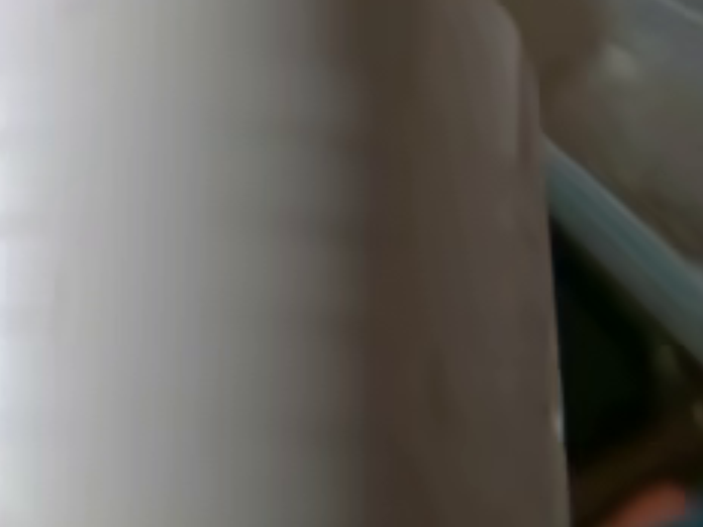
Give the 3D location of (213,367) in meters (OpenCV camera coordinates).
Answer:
(-0.009, 0.007, 0.064)

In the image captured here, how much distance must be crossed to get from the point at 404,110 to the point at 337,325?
0.063 feet

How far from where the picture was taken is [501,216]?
0.083 meters

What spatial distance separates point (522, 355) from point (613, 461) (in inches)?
17.19

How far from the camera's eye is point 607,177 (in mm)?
632

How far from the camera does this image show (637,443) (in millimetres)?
496

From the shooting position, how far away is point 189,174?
6.8 centimetres

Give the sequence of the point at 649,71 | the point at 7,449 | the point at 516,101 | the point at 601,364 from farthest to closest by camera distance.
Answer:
1. the point at 649,71
2. the point at 601,364
3. the point at 516,101
4. the point at 7,449

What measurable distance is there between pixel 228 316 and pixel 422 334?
0.048 feet

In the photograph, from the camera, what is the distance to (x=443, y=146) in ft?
0.259

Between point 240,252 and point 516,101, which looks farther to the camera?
point 516,101

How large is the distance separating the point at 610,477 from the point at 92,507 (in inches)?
18.09

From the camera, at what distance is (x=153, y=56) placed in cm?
7.1

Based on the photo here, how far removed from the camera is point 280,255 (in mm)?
67

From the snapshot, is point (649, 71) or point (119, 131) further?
point (649, 71)

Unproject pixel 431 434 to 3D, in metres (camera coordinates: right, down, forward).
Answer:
(0.005, 0.012, 0.070)

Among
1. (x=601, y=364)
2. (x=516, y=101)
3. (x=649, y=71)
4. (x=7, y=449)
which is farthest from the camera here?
(x=649, y=71)

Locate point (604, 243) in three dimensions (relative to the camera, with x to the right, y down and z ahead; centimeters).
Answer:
(13.0, -1.0, 54.8)

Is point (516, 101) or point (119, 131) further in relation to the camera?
point (516, 101)

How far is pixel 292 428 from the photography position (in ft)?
0.211

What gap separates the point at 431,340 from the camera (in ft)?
0.236

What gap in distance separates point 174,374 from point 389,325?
1.6cm
